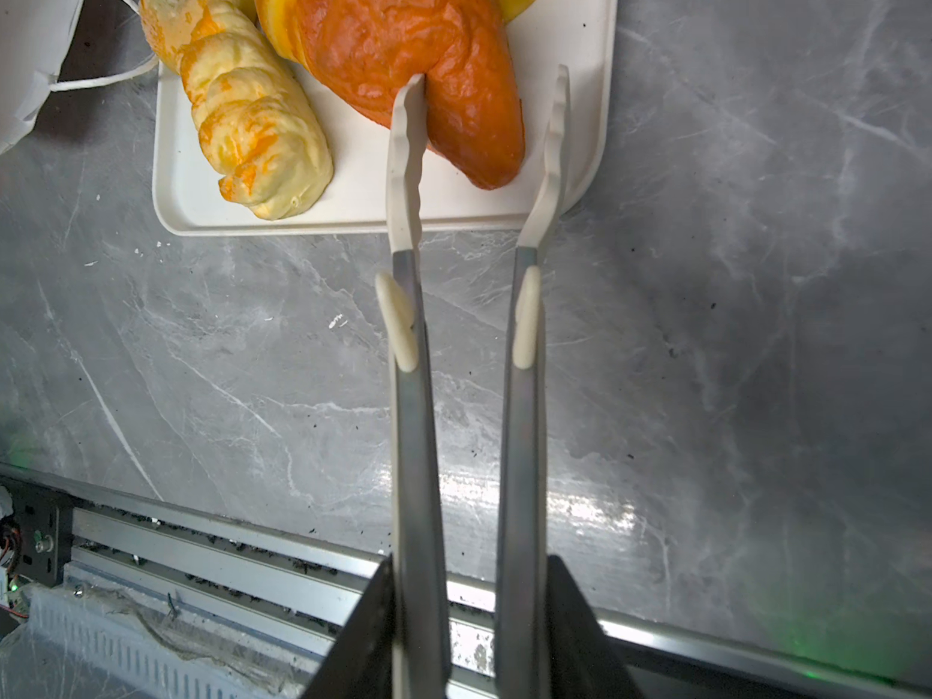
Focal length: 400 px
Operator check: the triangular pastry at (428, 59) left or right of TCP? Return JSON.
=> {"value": "left"}
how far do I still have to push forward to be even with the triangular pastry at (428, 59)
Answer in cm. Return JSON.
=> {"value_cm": 13.0}
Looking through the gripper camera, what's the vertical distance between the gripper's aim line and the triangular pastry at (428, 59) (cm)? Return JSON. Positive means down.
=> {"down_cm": -11.1}
